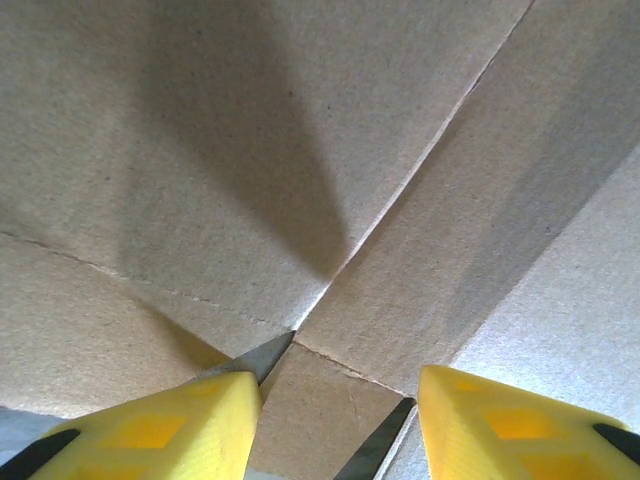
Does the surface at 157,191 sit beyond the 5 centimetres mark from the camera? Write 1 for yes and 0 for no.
1
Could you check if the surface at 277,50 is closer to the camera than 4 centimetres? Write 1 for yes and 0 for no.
0
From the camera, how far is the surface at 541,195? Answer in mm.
92 millimetres
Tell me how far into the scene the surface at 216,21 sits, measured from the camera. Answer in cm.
6.7 centimetres
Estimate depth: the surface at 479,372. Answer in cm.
11.0 centimetres
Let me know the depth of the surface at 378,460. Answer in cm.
11.1 centimetres
